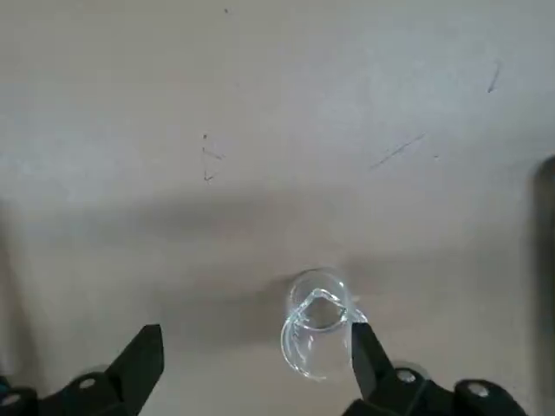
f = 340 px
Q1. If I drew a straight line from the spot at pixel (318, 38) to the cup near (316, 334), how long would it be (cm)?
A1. 20.3 cm

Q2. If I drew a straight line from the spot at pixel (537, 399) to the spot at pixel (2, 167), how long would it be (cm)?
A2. 41.9 cm

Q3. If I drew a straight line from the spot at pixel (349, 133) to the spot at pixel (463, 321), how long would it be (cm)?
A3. 15.7 cm

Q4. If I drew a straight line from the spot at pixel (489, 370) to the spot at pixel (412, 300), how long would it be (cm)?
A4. 7.9 cm

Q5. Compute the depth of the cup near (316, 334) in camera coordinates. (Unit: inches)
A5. 9.6 in

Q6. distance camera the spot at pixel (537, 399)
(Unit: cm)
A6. 24.3 cm

